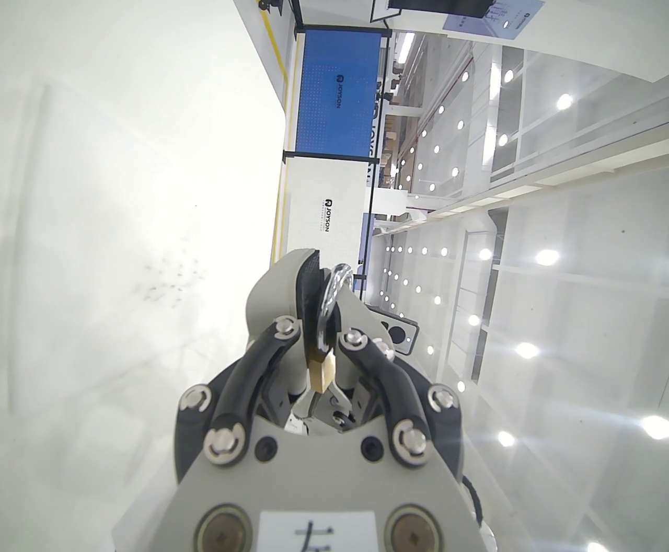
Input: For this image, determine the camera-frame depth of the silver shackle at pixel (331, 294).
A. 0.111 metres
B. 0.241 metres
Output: A
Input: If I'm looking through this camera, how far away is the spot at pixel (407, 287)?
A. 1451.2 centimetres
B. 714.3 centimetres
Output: B
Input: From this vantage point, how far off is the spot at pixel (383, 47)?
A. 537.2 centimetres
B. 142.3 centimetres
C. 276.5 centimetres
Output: C
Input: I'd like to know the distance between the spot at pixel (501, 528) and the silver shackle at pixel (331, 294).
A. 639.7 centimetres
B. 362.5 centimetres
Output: A
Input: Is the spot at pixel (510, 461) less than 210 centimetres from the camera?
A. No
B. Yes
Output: A
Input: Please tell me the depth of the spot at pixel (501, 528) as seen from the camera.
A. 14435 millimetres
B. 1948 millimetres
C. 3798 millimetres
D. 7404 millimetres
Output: C
